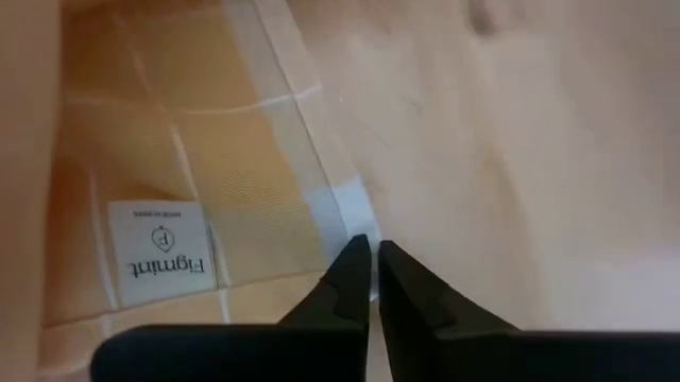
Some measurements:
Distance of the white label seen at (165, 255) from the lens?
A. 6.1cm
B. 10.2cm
B
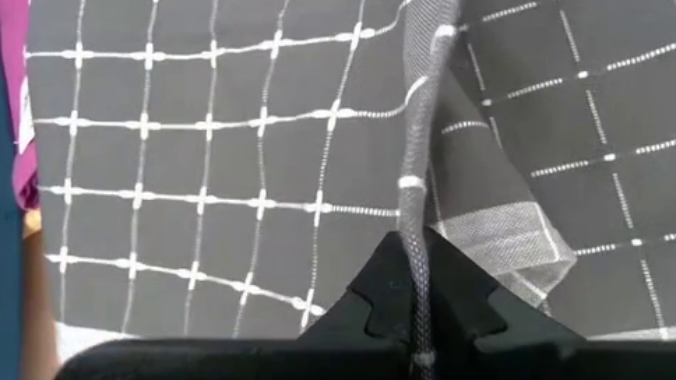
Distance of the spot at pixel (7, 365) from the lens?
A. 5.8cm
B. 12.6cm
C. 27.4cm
C
